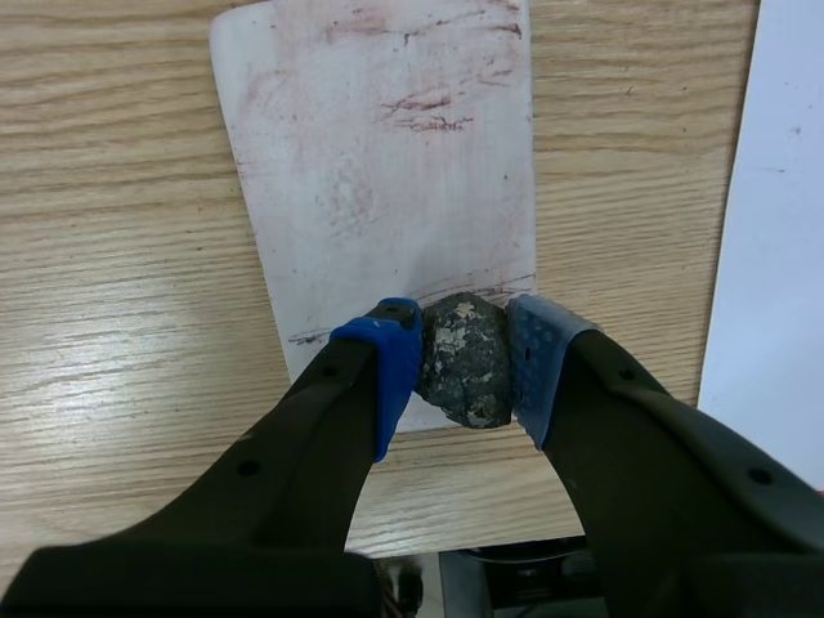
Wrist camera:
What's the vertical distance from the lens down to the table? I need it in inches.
4.6
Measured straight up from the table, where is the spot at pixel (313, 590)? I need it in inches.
3.3
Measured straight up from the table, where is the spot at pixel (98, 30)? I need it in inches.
0.0
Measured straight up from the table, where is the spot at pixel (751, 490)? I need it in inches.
2.6
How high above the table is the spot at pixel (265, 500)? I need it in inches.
2.5
